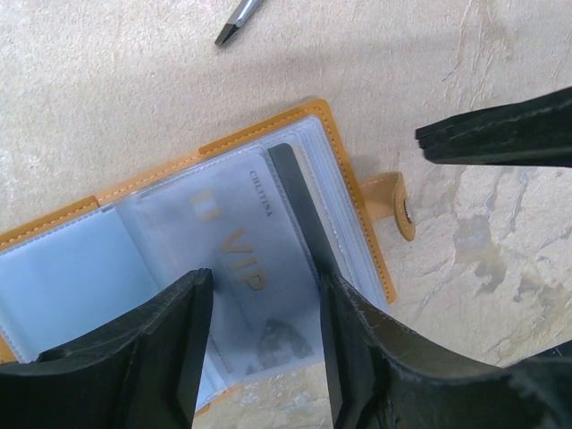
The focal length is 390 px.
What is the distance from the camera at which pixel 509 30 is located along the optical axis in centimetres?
19.5

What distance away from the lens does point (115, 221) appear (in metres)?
0.149

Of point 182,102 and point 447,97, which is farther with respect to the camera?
point 447,97

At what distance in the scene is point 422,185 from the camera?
192 millimetres

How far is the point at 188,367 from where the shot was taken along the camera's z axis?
0.360 ft

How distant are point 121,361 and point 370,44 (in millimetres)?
162

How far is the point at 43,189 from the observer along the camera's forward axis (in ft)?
0.463

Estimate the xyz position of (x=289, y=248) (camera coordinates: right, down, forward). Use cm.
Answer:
(0.1, 1.3, 14.8)

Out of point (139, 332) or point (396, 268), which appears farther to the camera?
point (396, 268)

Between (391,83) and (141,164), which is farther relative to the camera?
(391,83)

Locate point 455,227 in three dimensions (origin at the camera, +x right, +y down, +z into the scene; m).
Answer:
(0.089, 0.007, 0.201)

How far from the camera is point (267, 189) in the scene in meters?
0.143

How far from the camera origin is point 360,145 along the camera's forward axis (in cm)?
17.8

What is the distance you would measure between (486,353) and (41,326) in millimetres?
227

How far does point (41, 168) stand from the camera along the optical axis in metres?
0.140

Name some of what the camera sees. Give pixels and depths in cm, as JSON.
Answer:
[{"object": "card holder", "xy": [17, 237], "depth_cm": 14.1}, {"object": "credit card", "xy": [231, 223], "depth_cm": 14.5}]

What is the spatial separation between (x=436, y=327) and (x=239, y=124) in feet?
0.489

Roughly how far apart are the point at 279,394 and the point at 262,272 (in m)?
0.073
